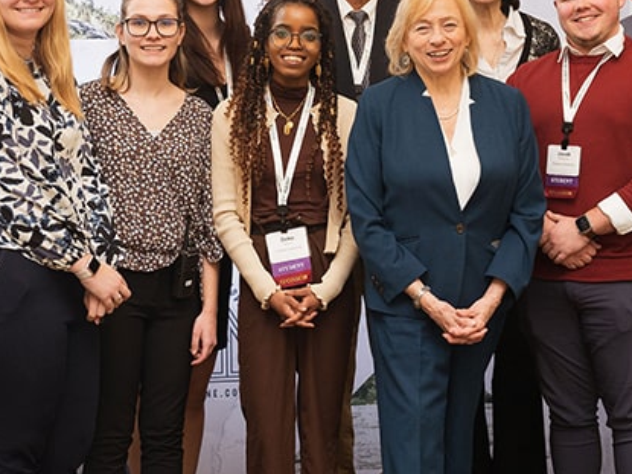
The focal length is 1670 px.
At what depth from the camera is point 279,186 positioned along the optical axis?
4.20m

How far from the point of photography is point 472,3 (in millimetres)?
4695

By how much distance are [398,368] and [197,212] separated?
0.64 metres

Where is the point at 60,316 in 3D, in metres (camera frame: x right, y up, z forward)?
(-0.57, -0.18, 3.80)

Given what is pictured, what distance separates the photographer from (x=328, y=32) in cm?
420

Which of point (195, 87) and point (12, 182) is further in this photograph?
point (195, 87)

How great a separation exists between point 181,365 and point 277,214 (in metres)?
0.45

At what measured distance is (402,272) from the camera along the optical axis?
3.96 metres

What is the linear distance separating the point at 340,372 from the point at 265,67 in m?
0.80

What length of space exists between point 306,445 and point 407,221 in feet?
2.18

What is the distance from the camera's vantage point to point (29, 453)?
3849 mm

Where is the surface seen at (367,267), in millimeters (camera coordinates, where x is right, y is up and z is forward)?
(126, -74, 4056)

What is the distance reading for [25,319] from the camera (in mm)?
3729

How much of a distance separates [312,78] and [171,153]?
41cm

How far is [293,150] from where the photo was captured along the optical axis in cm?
419

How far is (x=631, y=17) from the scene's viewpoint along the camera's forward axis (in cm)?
494

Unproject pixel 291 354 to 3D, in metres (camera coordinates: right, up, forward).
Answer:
(-0.06, -0.30, 4.25)

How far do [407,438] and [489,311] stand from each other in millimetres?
364

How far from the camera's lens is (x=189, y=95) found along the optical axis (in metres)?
4.28
